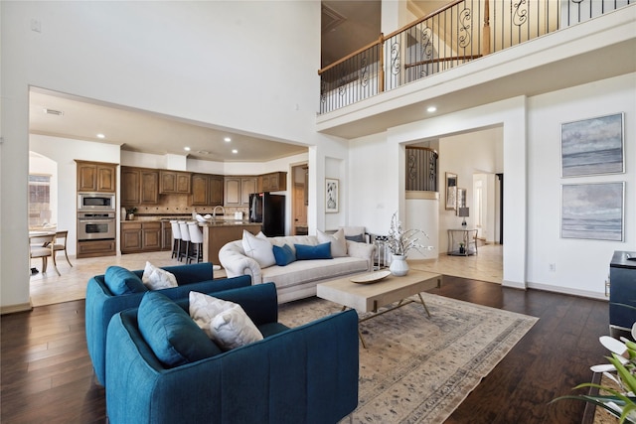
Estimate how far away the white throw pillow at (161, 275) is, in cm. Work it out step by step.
Endpoints: (143, 269), (177, 286)
Real size ≈ 28.3 cm
Size in the image = √((177 − 143)² + (286 − 269)²) = 38 px
Focal length ≈ 290 px
Distance = focal length × real size / size in the image = 290 × 28.3 / 38 = 216.0 cm
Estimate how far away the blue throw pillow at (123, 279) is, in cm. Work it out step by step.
Endpoints: (103, 280), (142, 281)
Real size ≈ 25.1 cm
Size in the image = √((142 − 103)² + (281 − 280)²) = 39 px
Distance = focal length × real size / size in the image = 290 × 25.1 / 39 = 186.6 cm
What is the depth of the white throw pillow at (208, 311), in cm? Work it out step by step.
Endpoints: (190, 291), (212, 337)
Real size ≈ 25.3 cm
Size in the image = √((212 − 190)² + (337 − 291)²) = 51 px
Distance = focal length × real size / size in the image = 290 × 25.3 / 51 = 143.9 cm
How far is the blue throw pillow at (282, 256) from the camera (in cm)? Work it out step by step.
Endpoints: (273, 255), (295, 255)
Real size ≈ 28.6 cm
Size in the image = 295 − 273 = 22 px
Distance = focal length × real size / size in the image = 290 × 28.6 / 22 = 377.0 cm
